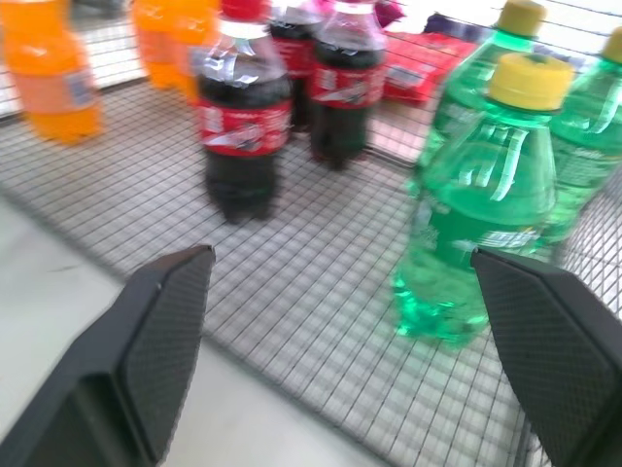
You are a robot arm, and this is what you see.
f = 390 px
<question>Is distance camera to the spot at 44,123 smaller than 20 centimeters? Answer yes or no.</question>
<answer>No</answer>
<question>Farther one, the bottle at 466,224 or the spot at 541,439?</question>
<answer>The bottle at 466,224</answer>
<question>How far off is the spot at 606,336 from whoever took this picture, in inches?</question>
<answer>Approximately 2.4 inches</answer>
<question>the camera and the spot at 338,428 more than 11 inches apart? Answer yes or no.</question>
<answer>No</answer>
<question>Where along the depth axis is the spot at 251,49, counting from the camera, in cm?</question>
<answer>Approximately 23.2 centimeters</answer>
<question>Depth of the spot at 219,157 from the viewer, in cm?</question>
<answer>Approximately 25.8 centimeters</answer>
